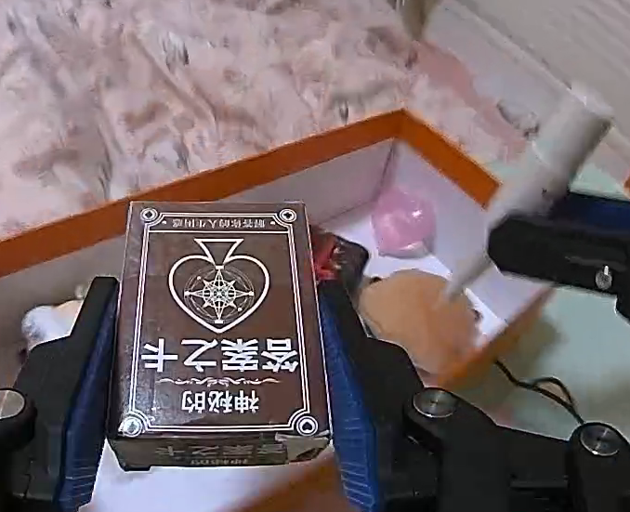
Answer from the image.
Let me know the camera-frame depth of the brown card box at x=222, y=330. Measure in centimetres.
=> About 10.8 centimetres.
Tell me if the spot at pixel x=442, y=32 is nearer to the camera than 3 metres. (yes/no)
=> Yes.
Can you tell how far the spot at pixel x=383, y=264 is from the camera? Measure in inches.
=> About 12.3 inches.
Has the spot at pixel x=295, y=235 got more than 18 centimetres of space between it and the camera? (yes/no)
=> No.
